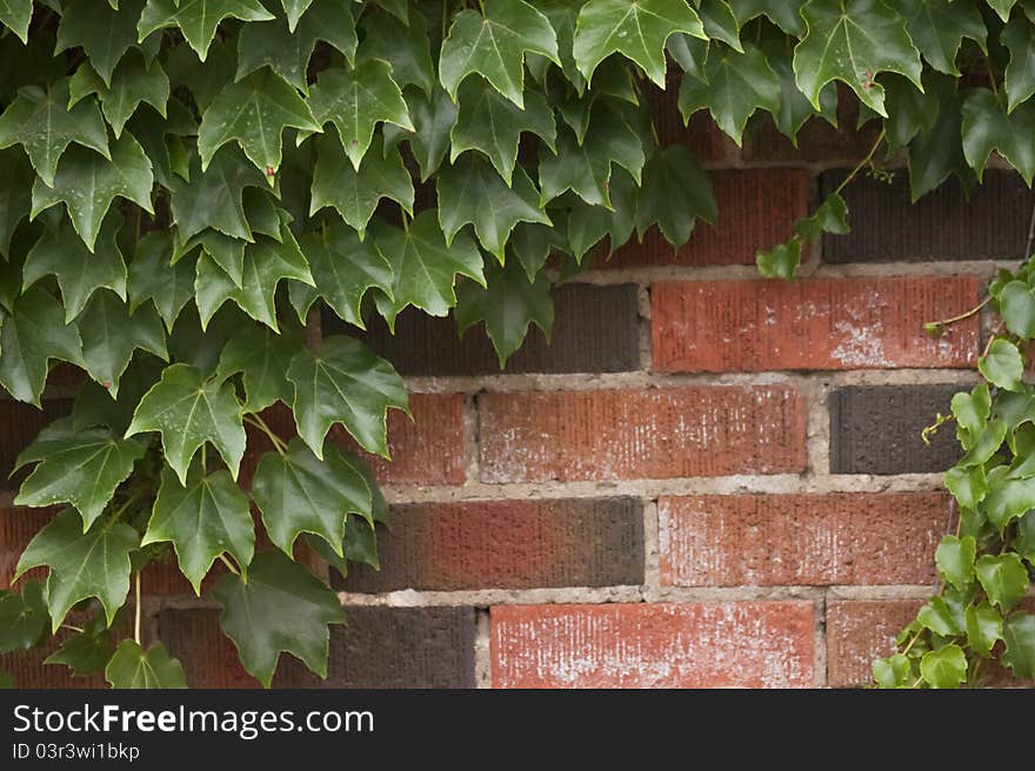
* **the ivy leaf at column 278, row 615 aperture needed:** 8 cm
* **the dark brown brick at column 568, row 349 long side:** 19 cm
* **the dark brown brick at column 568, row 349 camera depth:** 112 cm
